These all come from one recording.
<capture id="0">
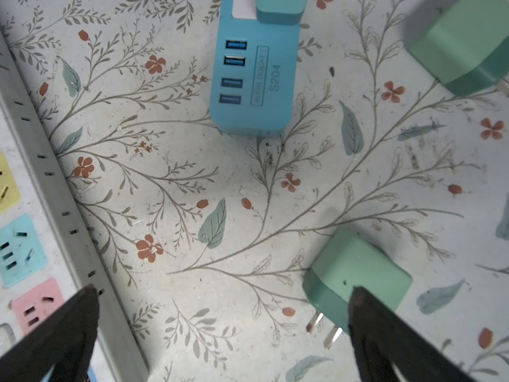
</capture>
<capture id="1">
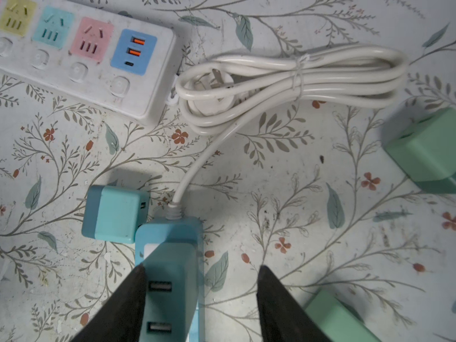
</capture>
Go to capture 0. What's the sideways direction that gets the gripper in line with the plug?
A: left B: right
B
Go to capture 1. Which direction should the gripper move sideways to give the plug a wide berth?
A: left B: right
B
